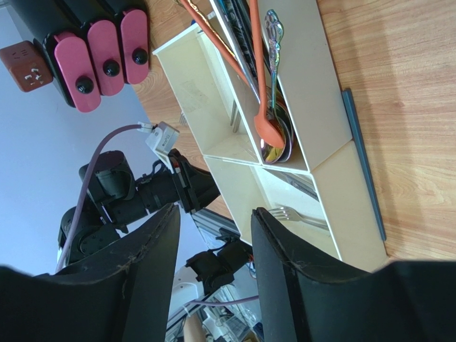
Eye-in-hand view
[request] How far must the jaws travel forward to reach the level of the silver fork at pixel (287, 212)? Answer in a sentence.
[reply] The approach depth from the fingertips to the silver fork at pixel (287, 212) is about 185 mm.
[request] How far laterally do the gripper fingers have to travel to be aligned with the silver fork at pixel (287, 212)? Answer in a sentence.
[reply] The left/right gap between the gripper fingers and the silver fork at pixel (287, 212) measures 119 mm to the right.
